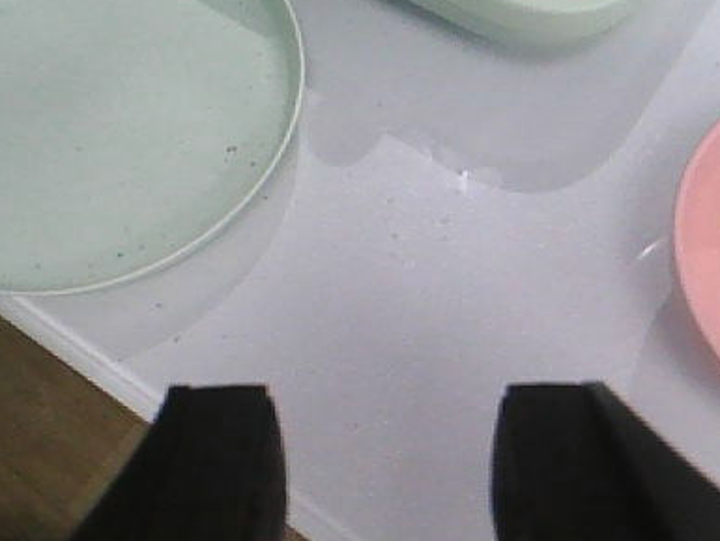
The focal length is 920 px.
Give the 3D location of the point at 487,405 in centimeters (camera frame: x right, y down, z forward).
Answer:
(4.6, 4.8, 33.6)

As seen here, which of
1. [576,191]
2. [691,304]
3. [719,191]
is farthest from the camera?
[576,191]

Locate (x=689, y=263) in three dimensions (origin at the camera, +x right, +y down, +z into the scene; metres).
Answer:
(0.107, -0.003, 0.299)

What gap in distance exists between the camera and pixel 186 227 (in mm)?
356

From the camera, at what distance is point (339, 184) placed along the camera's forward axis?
369 millimetres

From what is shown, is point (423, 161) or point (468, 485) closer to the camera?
point (468, 485)

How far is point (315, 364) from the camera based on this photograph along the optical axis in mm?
342

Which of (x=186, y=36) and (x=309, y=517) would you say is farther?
(x=186, y=36)

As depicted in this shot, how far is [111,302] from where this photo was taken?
352mm

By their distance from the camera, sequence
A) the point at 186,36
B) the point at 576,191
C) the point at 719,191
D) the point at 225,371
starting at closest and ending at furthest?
the point at 719,191
the point at 225,371
the point at 576,191
the point at 186,36

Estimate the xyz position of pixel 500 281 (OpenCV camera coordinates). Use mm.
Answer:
(54, 4, 353)

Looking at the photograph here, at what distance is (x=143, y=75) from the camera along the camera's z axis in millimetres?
387

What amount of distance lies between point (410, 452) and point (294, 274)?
79 millimetres

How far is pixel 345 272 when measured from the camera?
355 mm

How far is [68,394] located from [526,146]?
0.94 metres

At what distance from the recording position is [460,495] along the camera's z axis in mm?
324

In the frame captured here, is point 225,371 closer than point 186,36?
Yes

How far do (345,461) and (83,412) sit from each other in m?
0.92

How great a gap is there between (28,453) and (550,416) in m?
1.15

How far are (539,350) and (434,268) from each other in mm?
50

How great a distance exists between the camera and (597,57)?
1.277ft

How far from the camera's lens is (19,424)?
1.17 metres

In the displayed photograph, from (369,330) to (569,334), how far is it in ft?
0.24
